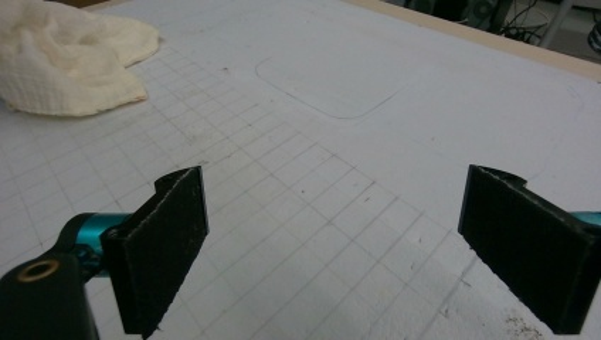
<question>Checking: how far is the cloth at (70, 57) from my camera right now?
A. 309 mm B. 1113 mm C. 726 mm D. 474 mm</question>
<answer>A. 309 mm</answer>
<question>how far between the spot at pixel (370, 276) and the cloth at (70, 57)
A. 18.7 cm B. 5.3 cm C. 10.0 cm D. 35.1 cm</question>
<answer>D. 35.1 cm</answer>
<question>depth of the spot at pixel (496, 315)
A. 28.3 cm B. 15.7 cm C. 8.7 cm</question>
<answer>B. 15.7 cm</answer>
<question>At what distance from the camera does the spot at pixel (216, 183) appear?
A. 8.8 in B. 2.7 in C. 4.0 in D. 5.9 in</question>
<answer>A. 8.8 in</answer>
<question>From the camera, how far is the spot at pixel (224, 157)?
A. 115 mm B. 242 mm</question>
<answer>B. 242 mm</answer>
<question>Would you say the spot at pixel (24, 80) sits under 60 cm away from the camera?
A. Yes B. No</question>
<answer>A. Yes</answer>
